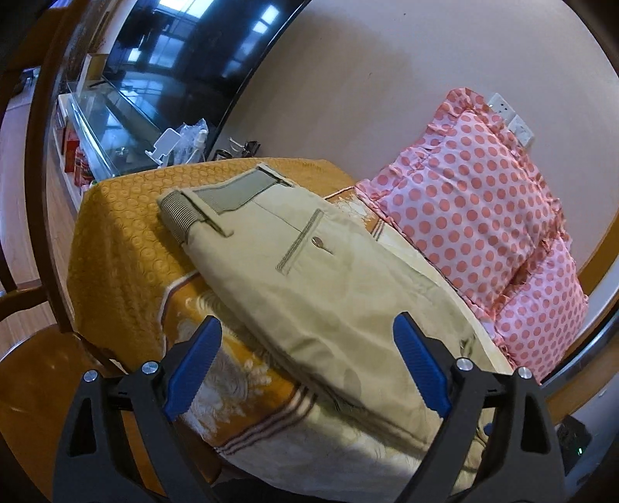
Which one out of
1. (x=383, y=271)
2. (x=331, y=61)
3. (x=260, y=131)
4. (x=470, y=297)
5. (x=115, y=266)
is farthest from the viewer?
(x=260, y=131)

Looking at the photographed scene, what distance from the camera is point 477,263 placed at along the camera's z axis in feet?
1.56

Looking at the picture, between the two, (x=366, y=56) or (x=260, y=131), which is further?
(x=260, y=131)

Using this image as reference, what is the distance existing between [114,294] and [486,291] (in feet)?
2.35

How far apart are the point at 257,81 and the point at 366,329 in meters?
0.84

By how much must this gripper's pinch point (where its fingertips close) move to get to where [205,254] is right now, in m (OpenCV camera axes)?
(-0.063, -0.033, 0.005)

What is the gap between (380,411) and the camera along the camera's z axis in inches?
4.77

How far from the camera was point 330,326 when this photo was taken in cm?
14.9

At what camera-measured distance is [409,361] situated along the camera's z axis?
8.7 centimetres

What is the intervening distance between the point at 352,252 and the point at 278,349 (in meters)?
0.15

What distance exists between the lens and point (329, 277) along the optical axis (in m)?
0.20

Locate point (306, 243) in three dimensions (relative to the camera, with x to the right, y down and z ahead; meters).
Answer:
(-0.003, -0.007, 0.214)

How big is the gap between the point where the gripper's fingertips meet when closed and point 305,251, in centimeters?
8.2

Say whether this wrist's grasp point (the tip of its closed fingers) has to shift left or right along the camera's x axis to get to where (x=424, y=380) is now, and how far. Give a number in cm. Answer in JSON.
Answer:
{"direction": "right", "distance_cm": 4.3}

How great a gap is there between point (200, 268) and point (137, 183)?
0.11 meters

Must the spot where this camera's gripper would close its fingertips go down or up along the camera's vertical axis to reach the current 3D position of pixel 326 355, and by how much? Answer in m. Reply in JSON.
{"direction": "down", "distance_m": 0.026}

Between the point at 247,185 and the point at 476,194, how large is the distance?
20.68 inches

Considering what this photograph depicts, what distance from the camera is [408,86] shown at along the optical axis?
1.691 ft

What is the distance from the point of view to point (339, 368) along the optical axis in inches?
5.10

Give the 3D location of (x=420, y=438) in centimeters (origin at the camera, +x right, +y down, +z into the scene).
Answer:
(8.4, 14.0, 12.2)

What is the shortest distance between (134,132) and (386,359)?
888 millimetres

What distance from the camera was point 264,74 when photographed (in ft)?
2.09

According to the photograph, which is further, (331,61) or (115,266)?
(331,61)

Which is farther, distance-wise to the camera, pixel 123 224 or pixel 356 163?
pixel 356 163

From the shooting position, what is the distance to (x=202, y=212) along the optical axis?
15.4cm

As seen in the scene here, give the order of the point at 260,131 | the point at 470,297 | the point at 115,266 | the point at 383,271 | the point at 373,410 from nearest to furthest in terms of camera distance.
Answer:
the point at 373,410 < the point at 115,266 < the point at 383,271 < the point at 470,297 < the point at 260,131

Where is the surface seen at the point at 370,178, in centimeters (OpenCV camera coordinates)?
(17.9, -21.3, 65.4)
